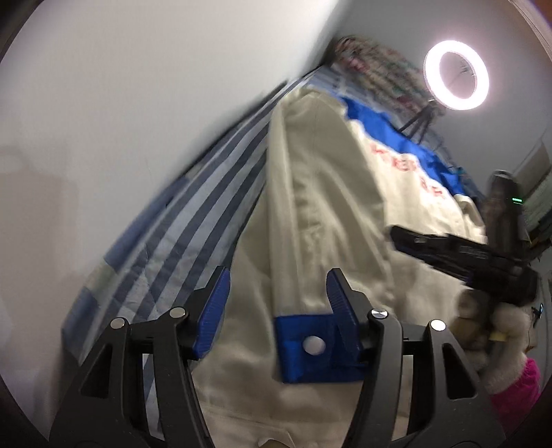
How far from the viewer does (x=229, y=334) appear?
5.35 inches

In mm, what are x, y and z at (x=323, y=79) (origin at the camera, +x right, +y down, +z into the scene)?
(185, -550, 694)

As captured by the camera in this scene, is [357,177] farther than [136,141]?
Yes

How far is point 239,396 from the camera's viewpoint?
0.325 feet

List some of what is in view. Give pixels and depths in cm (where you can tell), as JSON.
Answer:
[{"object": "fuzzy white sleeve", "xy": [507, 331]}, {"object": "blue-and-grey striped sheet", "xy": [179, 234], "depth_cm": 16.7}, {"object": "ring light", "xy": [456, 74]}, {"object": "white wall", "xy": [138, 103], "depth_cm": 11.2}, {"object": "blue cuff", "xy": [311, 348], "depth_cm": 13.2}]

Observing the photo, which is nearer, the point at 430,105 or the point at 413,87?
the point at 430,105

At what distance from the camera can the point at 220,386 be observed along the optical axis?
10.0 cm

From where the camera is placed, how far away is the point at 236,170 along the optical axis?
23.0 cm

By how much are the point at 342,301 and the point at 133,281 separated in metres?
0.145

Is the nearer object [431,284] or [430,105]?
[431,284]

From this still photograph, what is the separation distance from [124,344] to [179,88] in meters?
0.191

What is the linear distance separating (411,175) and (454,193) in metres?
0.259

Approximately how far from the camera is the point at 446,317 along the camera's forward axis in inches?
8.01

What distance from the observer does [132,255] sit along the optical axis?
0.140 metres

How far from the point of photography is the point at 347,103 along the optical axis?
49.0cm

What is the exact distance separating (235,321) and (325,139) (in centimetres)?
24.8

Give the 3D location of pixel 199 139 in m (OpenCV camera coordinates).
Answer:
(-0.096, -0.099, 0.241)

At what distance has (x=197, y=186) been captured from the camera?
199 mm
